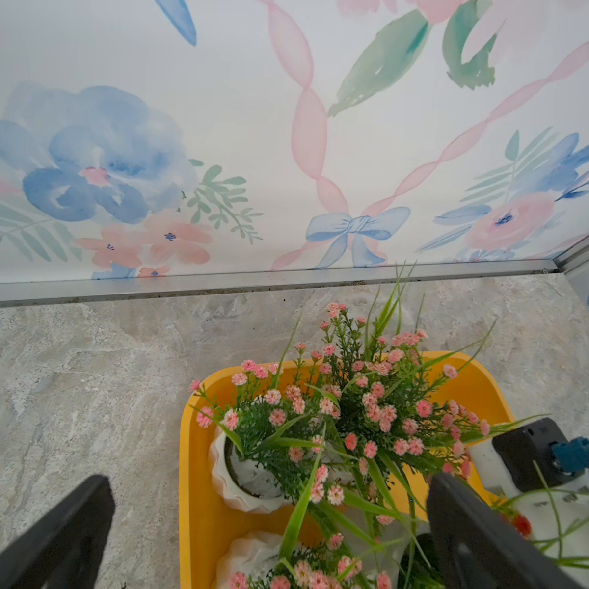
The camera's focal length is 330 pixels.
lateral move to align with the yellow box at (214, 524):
left 53 mm
